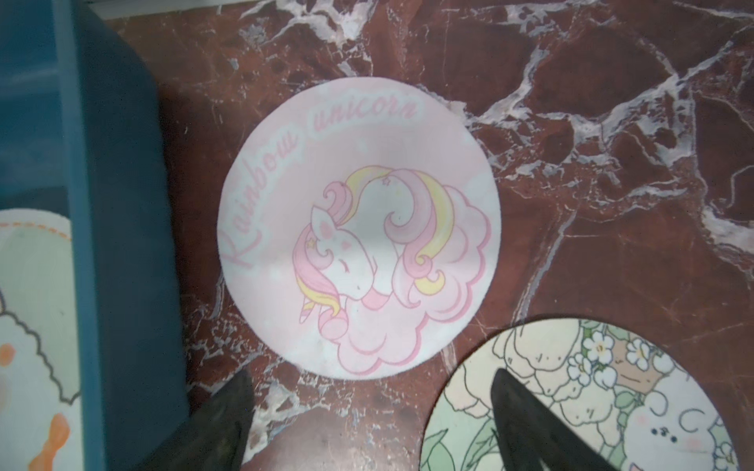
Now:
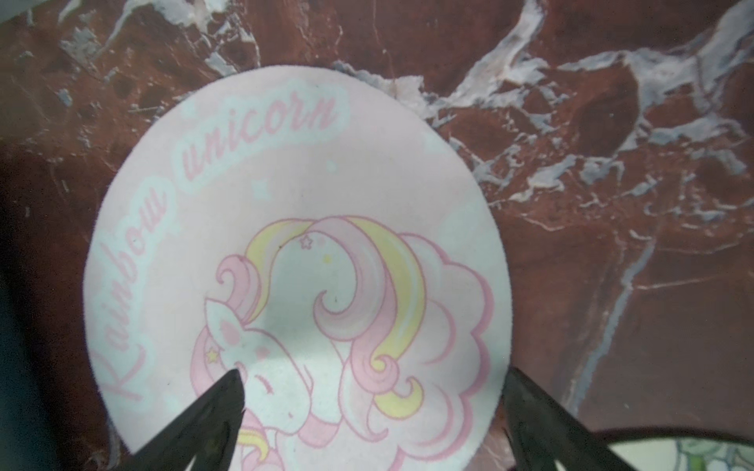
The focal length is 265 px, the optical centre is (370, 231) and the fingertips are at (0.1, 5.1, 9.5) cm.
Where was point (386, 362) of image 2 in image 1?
[425, 259]
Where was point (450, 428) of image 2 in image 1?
[458, 303]
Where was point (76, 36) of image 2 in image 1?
[251, 29]
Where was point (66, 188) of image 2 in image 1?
[221, 120]
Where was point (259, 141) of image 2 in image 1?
[366, 118]
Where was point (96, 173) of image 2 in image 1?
[246, 115]
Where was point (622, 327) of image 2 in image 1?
[557, 256]
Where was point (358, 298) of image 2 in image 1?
[413, 219]
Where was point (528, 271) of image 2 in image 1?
[510, 218]
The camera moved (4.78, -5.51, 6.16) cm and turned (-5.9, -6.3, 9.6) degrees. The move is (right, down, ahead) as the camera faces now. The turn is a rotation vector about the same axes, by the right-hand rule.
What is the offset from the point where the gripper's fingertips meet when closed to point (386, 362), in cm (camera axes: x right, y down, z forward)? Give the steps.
Same point in image 1: (425, 259)
Lens distortion: small
With the camera's turn undone = (425, 259) rotated by (5.9, 6.3, -9.6) degrees = (458, 220)
Parallax in y = 220 - 362 = -142 px
Pixels from centre = 220 - 231 = -11 px
Depth = (focal length * move down - pixels from centre * move ahead) / parallax = (265 * (-5.51) - (-11) * 6.16) / (-142) = (-1460.15 - (-67.76)) / (-142) = -1392.39 / (-142) = 9.8 cm
Right of the camera ~ 0.6 cm
Down from the camera ~ 4.5 cm
Offset = (right, down, depth) - fingertips = (0.6, 4.5, 9.8) - (0.1, 5.1, 9.5) = (0.5, -0.6, 0.3) cm
Between the fingers? yes
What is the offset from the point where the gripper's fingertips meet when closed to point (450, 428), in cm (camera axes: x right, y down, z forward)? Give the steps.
Same point in image 1: (458, 303)
Lens distortion: small
With the camera's turn undone = (458, 303) rotated by (5.9, 6.3, -9.6) degrees = (498, 259)
Parallax in y = 259 - 428 = -169 px
Pixels from centre = 259 - 231 = 28 px
Depth = (focal length * move down - pixels from centre * move ahead) / parallax = (265 * (-5.51) - 28 * 6.16) / (-169) = (-1460.15 - 172.48) / (-169) = -1632.63 / (-169) = 9.7 cm
Right of the camera ~ 2.9 cm
Down from the camera ~ 6.7 cm
Offset = (right, down, depth) - fingertips = (2.9, 6.7, 9.7) - (0.1, 5.1, 9.5) = (2.8, 1.6, 0.2) cm
Between the fingers? maybe
